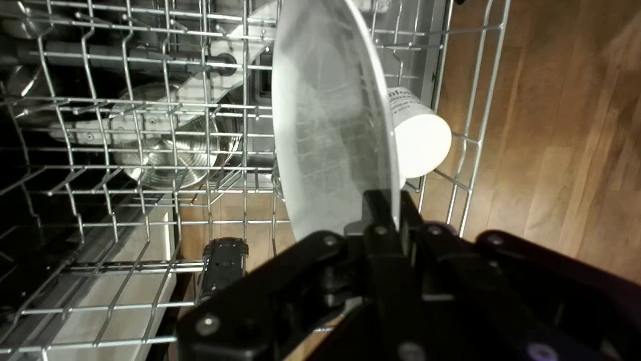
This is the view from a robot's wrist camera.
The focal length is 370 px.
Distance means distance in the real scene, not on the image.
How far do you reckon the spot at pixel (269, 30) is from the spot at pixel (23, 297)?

0.404 m

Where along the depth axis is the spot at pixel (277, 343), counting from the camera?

0.092 m

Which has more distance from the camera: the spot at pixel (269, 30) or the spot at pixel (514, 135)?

the spot at pixel (514, 135)

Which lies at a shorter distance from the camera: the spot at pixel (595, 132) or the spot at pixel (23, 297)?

the spot at pixel (23, 297)

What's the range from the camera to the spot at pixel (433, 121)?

0.401 m

